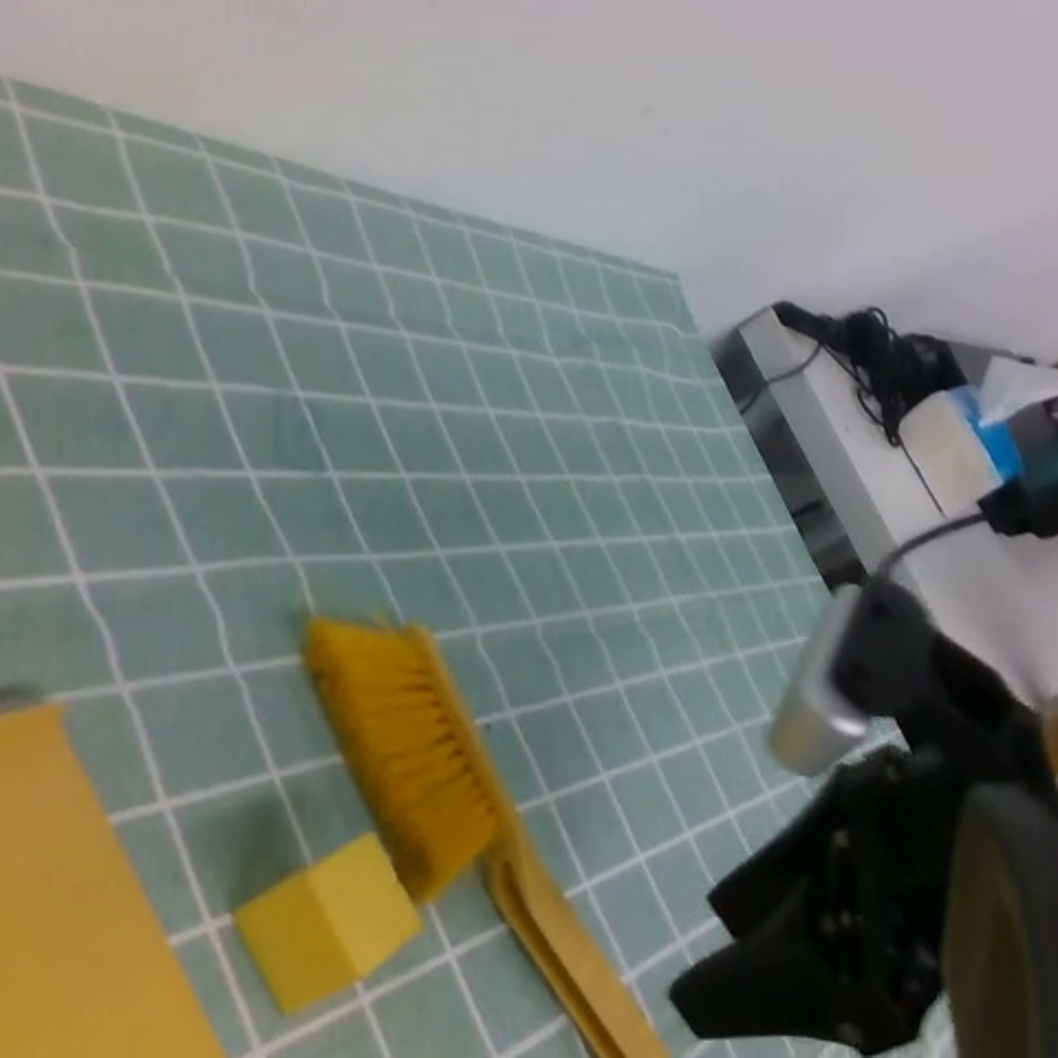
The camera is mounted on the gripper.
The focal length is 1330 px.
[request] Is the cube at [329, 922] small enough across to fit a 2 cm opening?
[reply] No
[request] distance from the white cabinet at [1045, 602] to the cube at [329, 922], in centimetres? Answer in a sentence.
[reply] The distance of the white cabinet at [1045, 602] from the cube at [329, 922] is about 110.7 cm.
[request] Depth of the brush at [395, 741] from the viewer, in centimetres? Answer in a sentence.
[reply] From where the picture was taken, the brush at [395, 741] is about 48.1 cm away.
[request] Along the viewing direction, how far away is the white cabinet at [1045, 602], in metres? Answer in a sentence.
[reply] Measured from the camera, the white cabinet at [1045, 602] is 1.338 m away.
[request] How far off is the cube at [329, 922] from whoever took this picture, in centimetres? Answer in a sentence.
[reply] From where the picture was taken, the cube at [329, 922] is about 38.8 cm away.
